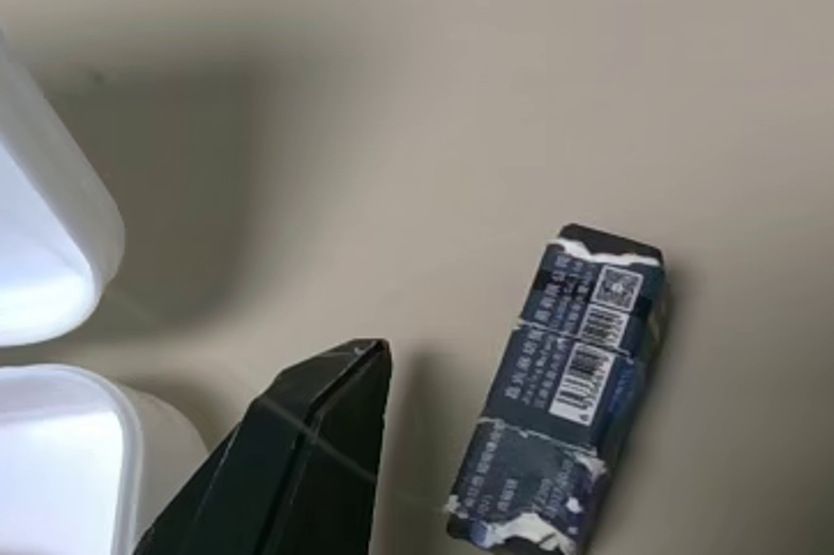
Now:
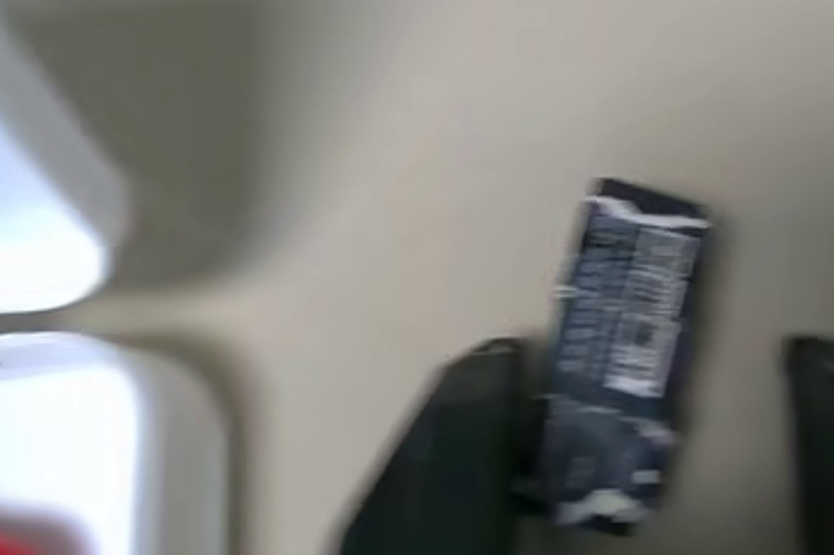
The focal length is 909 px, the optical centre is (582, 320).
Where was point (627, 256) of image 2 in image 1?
[579, 292]
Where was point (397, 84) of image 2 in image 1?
[376, 143]
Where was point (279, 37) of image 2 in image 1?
[271, 104]
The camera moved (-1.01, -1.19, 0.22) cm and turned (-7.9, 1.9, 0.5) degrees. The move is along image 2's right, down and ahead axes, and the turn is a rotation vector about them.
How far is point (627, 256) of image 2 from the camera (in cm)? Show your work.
Match in image 1: (579, 292)
Lens distortion: small
With the camera's turn undone = (579, 292) rotated by (7.9, -1.9, -0.5) degrees = (548, 165)
Parallax in y = 165 - 256 = -91 px
Pixels from centre = 165 - 320 = -155 px
Depth = (focal length × move down - pixels from centre × move ahead) / parallax = (909 × (-1.19) - (-155) × 0.22) / (-91) = (-1081.71 - (-34.1)) / (-91) = -1047.61 / (-91) = 11.5 cm
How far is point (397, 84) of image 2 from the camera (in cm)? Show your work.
Match in image 1: (376, 143)
Lens distortion: small
With the camera's turn undone = (376, 143) rotated by (7.9, -1.9, -0.5) degrees = (333, 8)
Parallax in y = 8 - 84 = -76 px
Pixels from centre = 8 - 320 = -312 px
Depth = (focal length × move down - pixels from centre × move ahead) / parallax = (909 × (-1.19) - (-312) × 0.22) / (-76) = (-1081.71 - (-68.64)) / (-76) = -1013.07 / (-76) = 13.3 cm
